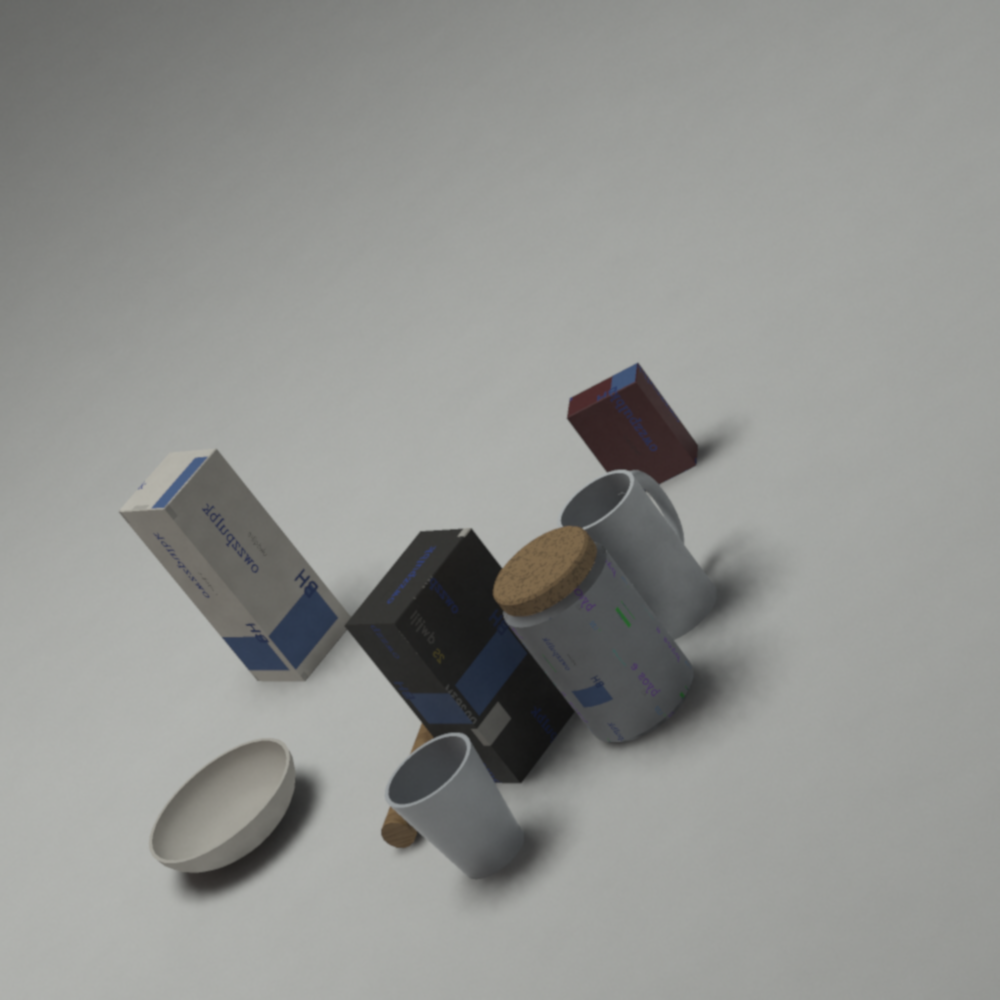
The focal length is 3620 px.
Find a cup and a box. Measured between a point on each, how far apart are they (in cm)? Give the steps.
Cup: pixel (456, 805), depth ≈ 246.8 cm
Box: pixel (236, 565), depth ≈ 287.1 cm
Offset across the image ≈ 23.8 cm
Depth offset = 287.1 - 246.8 = 40.3 cm
Distance = √(offset across the image² + depth offset²) = √(23.8² + 40.3²) = 46.8 cm
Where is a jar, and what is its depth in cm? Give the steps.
Location: (593, 634)
Edge pixels: (525, 545), (660, 725)
Apparent span = √((660 - 525)² + (725 - 545)²) = 225 px
Physical span ≈ 15.6 cm
Distance = focal length × physical span / apparent span = 3620 × 15.6 / 225 = 251.0 cm
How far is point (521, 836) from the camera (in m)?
2.51
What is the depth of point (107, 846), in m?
2.89
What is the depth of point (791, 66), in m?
3.30
